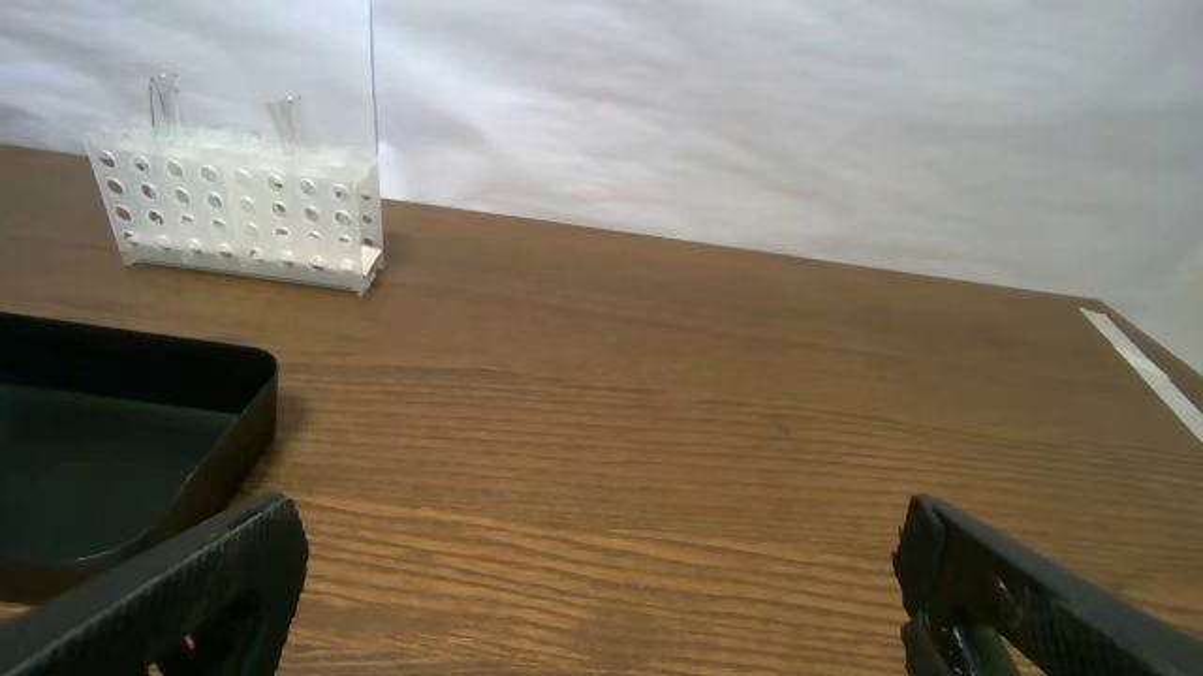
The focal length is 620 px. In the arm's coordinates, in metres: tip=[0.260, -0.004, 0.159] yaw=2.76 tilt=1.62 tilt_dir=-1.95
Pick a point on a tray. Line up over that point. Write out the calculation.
Tray: pixel (136, 410)
Spot straight below the gripper: below the picture
Gap right in the picture: about -0.243 m
Gap up in the picture: about 0.175 m
Picture right, in the arm's axes = (cos(yaw), sin(yaw)) = (cos(2.76), sin(2.76)) = (-0.928, 0.372)
Picture up, in the arm's axes = (-sin(yaw), cos(yaw)) = (-0.372, -0.928)
Move = gap right * picture right + gap up * picture up = -0.243 * (-0.928, 0.372) + 0.175 * (-0.372, -0.928) = (0.160, -0.253) m
Goal = tip + move = (0.260, -0.004) + (0.160, -0.253) = (0.420, -0.257) m
Length of the move = sqrt(0.160^2 + (-0.253)^2) = 0.299 m
Already lined up (within 0.02 m)? 0.299 >= 0.02, so no
